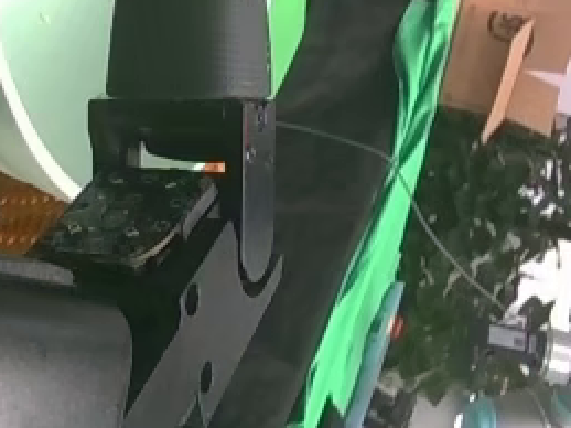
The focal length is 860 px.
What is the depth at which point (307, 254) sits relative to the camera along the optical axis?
1030 mm

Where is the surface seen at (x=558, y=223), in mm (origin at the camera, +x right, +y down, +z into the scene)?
(1350, 33, 4607)

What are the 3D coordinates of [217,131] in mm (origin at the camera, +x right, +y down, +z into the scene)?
(-13, -15, 157)

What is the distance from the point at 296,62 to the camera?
3.911 ft

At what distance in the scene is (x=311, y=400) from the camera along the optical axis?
971mm

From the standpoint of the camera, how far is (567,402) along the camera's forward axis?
53.46 inches

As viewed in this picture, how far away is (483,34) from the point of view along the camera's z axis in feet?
7.563

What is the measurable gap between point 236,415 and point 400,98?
0.496 metres

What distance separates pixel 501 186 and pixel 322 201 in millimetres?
3371

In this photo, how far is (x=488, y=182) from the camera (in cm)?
428.6

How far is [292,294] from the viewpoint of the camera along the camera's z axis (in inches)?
39.34

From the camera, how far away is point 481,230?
4.367 meters

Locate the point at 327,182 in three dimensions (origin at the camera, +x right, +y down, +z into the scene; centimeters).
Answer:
(4.9, -4.2, 109.2)

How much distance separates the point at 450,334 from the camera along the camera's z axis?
403.7 cm

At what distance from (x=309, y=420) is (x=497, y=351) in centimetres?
37.7
